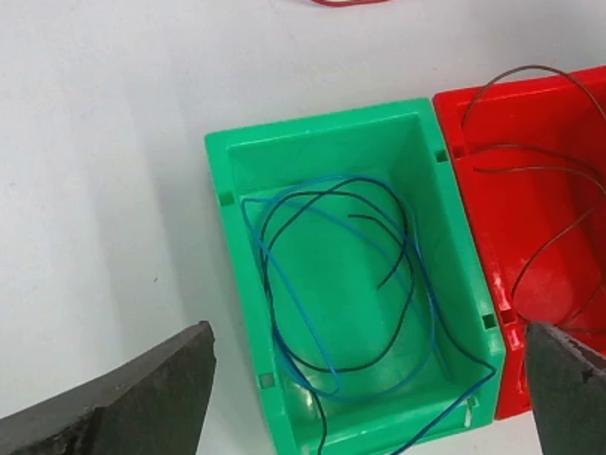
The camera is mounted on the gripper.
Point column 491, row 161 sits 38 cm from the camera.
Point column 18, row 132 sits 38 cm from the camera.
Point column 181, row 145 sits 38 cm from the camera.
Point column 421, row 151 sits 31 cm from the camera.
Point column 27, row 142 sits 38 cm from the camera.
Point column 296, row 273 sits 36 cm from the camera.
